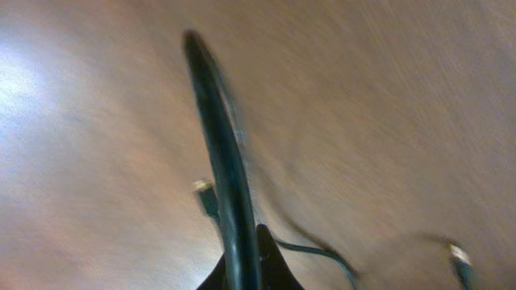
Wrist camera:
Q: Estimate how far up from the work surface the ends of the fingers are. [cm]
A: 15.1
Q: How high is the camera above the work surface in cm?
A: 24.2
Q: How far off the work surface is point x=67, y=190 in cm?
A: 0.0
